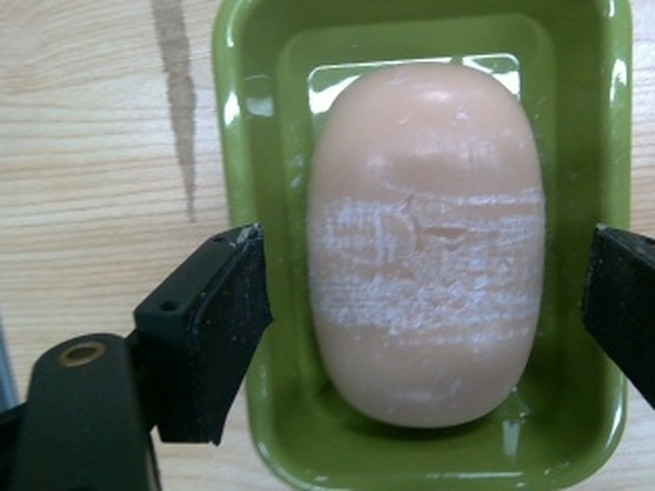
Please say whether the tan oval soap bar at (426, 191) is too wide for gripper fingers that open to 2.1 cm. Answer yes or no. Yes.
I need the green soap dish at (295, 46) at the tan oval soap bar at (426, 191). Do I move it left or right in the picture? Right.
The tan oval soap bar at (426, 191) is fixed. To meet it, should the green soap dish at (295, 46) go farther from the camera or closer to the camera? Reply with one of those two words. Closer.
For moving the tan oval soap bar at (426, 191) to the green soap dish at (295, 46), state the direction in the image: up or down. Up.
